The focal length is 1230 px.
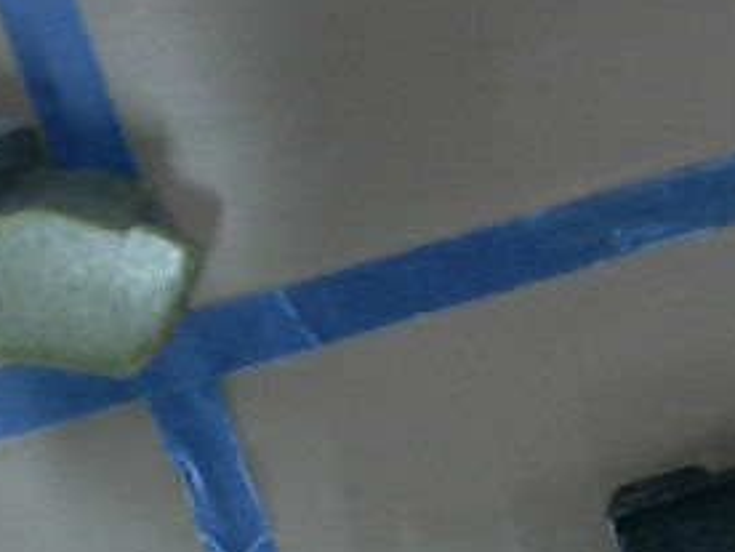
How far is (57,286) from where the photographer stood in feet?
0.488

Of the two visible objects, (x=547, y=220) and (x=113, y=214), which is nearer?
(x=113, y=214)

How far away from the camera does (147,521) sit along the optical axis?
7.04 inches

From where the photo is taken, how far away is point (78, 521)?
0.178 meters

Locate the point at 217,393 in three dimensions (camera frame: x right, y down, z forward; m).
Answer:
(-0.021, 0.017, 0.175)

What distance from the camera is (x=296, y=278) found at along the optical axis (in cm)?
17.2

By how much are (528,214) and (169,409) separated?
58 mm

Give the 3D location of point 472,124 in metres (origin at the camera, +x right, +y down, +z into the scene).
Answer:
(0.014, -0.020, 0.169)

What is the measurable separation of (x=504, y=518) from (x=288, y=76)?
0.071m

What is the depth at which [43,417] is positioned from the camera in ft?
0.572

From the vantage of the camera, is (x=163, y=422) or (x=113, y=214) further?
(x=163, y=422)

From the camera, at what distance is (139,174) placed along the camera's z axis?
0.168 meters

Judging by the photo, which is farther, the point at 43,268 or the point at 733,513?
the point at 733,513

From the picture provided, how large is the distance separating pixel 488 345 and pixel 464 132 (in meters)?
0.030

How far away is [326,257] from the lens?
0.563ft

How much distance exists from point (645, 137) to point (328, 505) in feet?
0.227

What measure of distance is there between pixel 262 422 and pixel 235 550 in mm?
20

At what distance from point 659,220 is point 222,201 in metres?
0.061

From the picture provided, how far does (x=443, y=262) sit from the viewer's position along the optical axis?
17.3 centimetres

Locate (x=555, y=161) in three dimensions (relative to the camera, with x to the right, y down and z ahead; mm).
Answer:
(26, -16, 170)

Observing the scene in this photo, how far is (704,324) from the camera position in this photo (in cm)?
17.7
